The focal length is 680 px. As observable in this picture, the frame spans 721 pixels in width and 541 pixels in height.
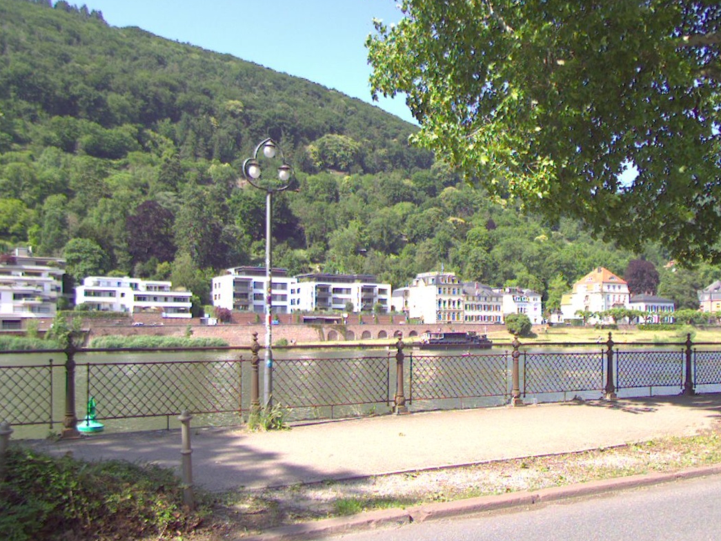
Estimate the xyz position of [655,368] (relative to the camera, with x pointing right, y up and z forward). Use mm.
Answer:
(6257, -1998, 14182)

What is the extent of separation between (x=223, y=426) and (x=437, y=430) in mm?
2924

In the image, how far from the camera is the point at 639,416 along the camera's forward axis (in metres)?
10.5

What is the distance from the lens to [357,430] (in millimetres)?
8918

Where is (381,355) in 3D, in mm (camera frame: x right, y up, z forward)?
(350, -1323, 10910)

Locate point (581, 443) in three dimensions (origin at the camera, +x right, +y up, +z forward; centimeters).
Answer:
(282, -212, 848)

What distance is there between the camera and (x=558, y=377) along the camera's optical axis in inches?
504

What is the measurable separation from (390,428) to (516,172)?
415cm

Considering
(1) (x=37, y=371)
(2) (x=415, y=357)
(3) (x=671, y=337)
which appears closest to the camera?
(1) (x=37, y=371)

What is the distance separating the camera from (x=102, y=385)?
8.85 metres

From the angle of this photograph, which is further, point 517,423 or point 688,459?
point 517,423

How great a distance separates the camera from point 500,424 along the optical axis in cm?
958

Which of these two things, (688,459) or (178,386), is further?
(178,386)

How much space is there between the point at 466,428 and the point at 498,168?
3.87m

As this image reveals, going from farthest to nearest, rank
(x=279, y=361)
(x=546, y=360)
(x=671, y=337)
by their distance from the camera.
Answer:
1. (x=671, y=337)
2. (x=546, y=360)
3. (x=279, y=361)

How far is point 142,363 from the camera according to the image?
9.13 meters

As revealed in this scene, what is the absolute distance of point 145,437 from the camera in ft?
27.6

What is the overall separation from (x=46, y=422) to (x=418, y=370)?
571 centimetres

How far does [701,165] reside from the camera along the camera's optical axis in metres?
10.6

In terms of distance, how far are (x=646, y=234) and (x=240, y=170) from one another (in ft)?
47.2

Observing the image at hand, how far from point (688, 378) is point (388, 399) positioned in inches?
306

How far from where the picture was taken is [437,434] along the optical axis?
8960 mm
